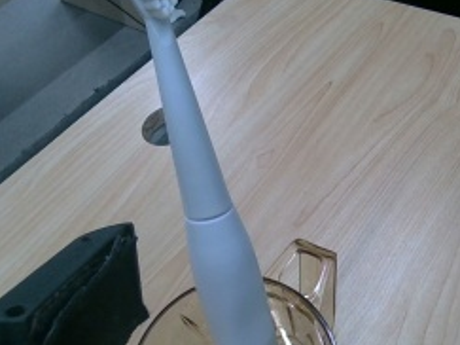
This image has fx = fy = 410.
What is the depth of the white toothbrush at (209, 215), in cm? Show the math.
Real size: about 1.6 cm
Edge pixels: (185, 221), (235, 209)
Size in the image = sqrt((235 - 185)^2 + (221 - 209)^2) = 51 px
Depth = focal length * real size / size in the image = 410 * 1.6 / 51 = 12.9 cm
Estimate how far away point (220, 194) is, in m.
0.125
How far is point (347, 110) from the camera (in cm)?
34.3
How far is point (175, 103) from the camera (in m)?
0.110
